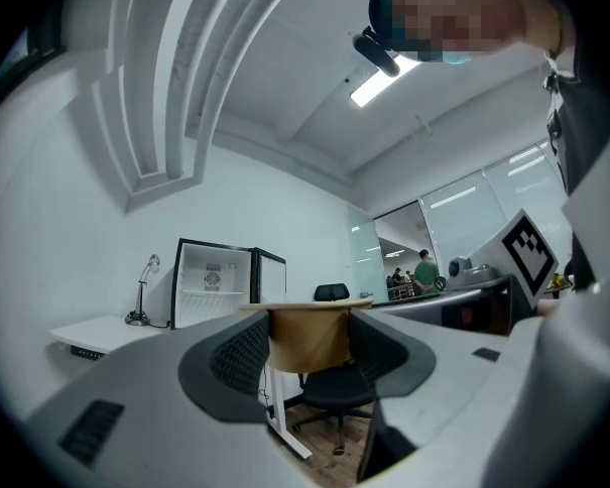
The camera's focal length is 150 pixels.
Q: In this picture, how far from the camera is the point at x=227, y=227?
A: 1.17 meters.
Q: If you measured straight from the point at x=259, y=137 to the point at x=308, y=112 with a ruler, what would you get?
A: 0.74 meters.
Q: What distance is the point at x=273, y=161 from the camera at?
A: 1.77 meters.
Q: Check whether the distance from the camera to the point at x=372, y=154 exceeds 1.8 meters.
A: Yes.
